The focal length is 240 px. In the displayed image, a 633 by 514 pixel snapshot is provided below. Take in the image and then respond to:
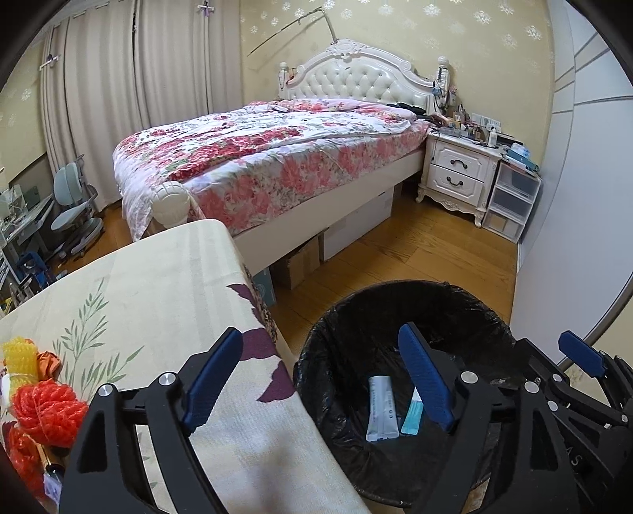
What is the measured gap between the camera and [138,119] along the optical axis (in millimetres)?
1677

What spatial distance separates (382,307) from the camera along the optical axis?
0.31 metres

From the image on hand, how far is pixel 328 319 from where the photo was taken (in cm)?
26.7

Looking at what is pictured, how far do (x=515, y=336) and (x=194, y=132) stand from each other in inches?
70.35

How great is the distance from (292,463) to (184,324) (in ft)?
0.46

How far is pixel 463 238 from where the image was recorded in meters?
1.36

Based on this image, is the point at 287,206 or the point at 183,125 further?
the point at 183,125

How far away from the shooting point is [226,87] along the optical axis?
2.26 metres

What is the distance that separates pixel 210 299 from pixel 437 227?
1.55 metres

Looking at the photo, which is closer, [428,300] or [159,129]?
[428,300]

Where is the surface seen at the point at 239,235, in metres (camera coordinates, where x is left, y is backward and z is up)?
(0.224, -0.668, 0.087)

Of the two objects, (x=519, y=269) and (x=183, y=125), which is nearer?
(x=519, y=269)

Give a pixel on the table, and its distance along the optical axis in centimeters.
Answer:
(131,301), 19.6 centimeters

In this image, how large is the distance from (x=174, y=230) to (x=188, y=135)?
106.6 centimetres

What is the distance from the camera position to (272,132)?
0.75 metres

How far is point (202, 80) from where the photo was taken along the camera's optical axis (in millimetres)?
1976

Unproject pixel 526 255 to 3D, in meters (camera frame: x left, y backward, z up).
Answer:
(-1.243, -1.052, 0.063)

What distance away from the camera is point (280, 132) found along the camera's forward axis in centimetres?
73.7
